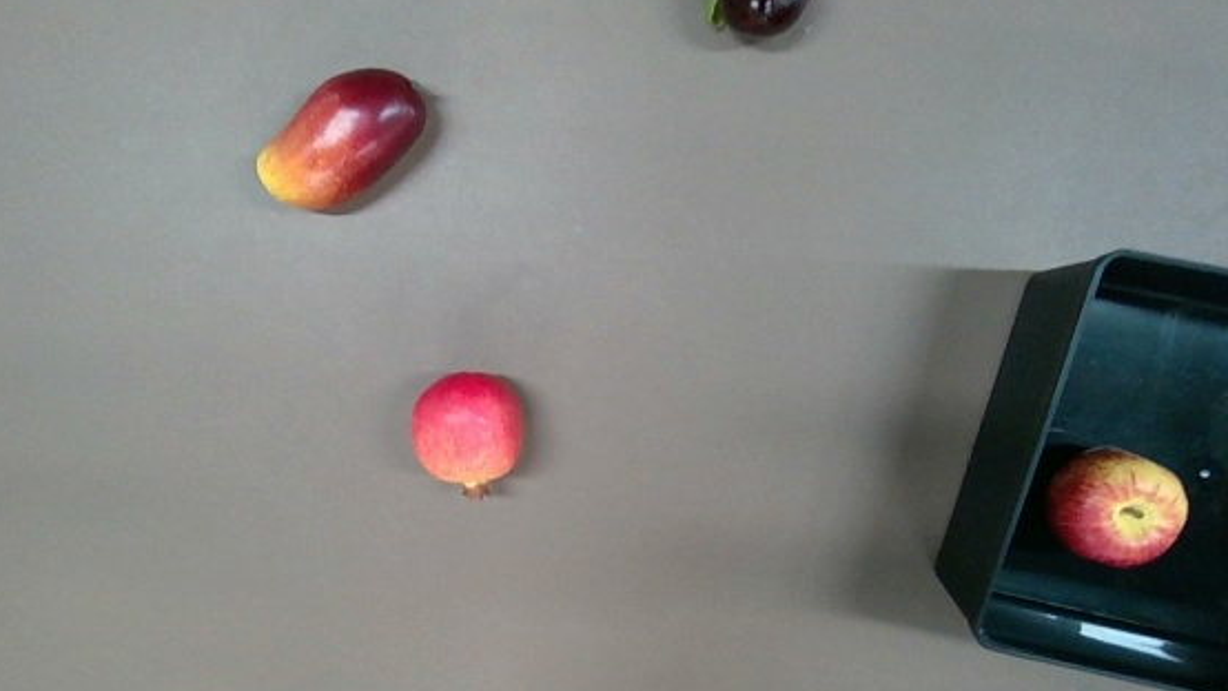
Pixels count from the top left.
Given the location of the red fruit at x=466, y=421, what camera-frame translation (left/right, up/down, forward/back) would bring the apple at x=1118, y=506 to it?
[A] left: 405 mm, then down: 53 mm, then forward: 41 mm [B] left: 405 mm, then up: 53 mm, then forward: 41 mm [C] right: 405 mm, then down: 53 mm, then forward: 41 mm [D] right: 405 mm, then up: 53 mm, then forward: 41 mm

[B] left: 405 mm, then up: 53 mm, then forward: 41 mm

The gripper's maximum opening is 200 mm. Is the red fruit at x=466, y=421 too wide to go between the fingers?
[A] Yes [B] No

[B] No

